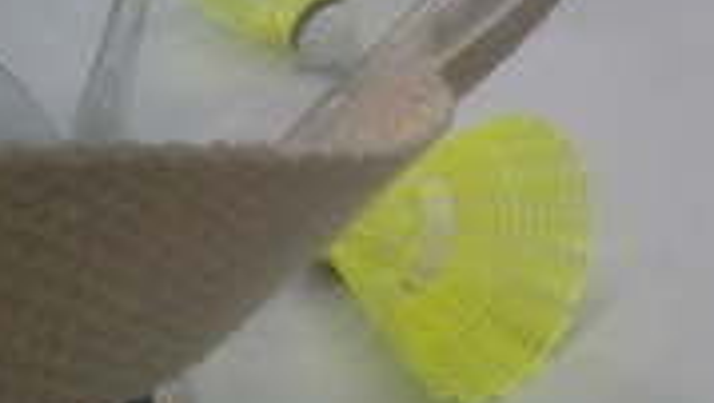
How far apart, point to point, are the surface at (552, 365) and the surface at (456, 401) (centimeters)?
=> 2.8
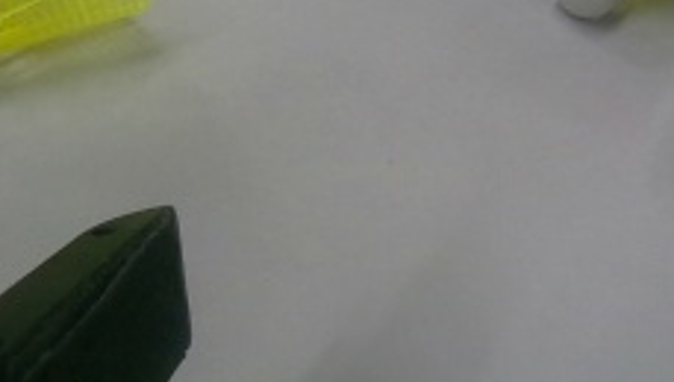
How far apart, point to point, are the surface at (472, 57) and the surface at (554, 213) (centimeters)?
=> 7.4
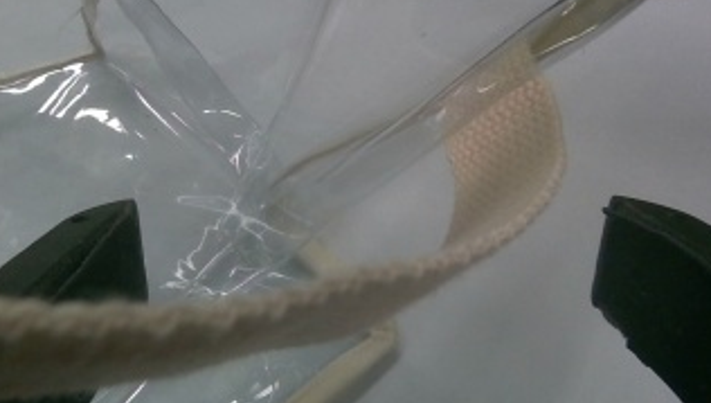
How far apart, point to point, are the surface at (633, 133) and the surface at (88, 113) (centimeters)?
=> 30.0
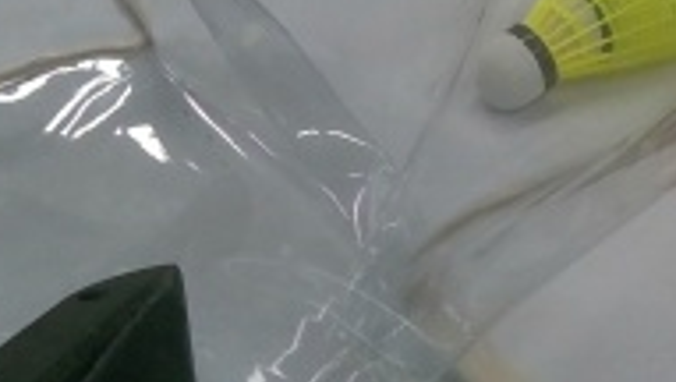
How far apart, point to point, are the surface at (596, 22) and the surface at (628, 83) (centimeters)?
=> 3.5
